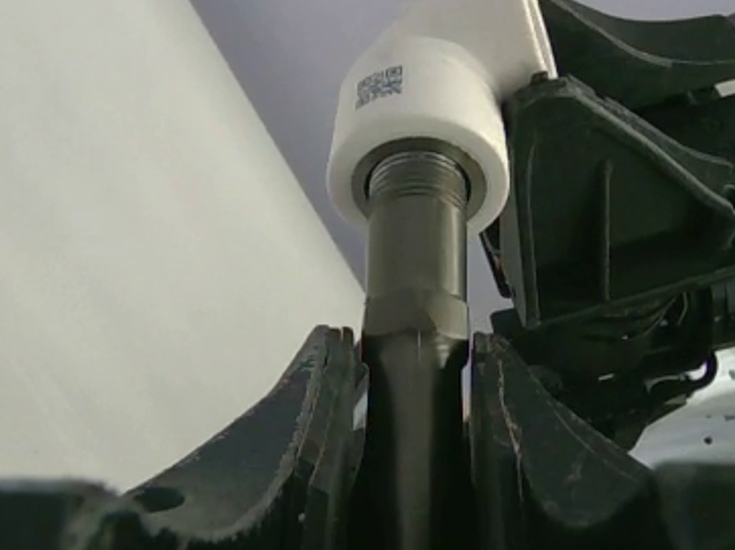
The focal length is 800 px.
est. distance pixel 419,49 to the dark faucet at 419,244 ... 47 millimeters
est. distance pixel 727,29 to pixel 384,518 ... 214 millimeters
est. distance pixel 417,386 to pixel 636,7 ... 664 millimeters
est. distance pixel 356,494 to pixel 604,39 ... 151 millimeters
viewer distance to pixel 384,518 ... 117 millimeters
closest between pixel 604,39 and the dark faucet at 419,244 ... The dark faucet at 419,244
